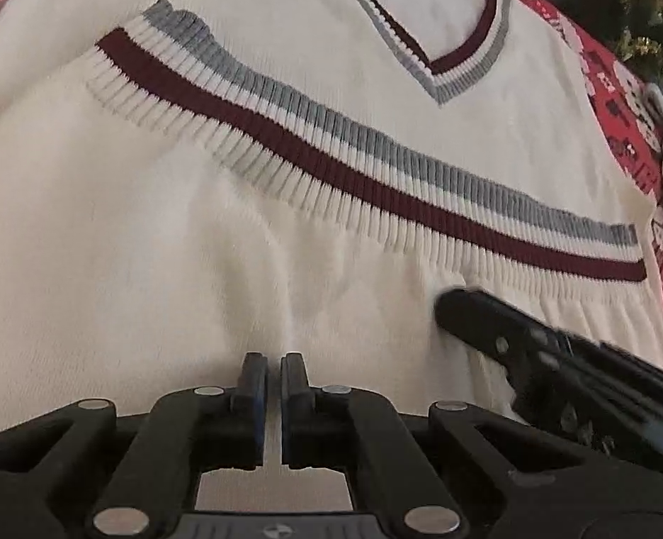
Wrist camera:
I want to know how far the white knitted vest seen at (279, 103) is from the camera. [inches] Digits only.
8.2
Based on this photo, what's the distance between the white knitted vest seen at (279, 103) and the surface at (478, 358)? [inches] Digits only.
5.3
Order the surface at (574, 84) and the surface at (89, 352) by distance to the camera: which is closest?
surface at (89, 352)
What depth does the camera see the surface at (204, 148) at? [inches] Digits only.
7.0
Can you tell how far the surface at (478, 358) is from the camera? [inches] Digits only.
8.4
